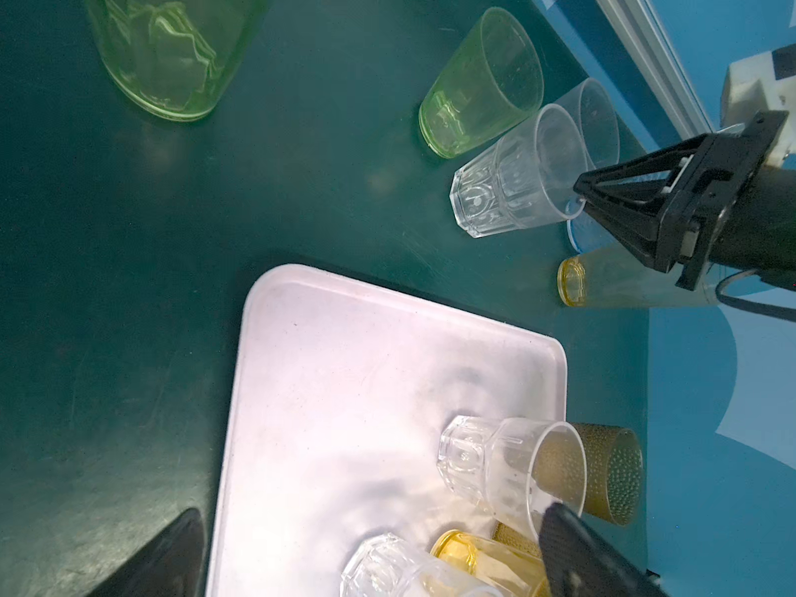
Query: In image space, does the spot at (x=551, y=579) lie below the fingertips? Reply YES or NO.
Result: YES
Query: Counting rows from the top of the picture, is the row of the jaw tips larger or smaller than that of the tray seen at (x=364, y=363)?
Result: larger
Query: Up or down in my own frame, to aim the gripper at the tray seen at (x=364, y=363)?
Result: down
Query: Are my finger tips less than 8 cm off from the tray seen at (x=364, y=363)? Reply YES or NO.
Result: NO
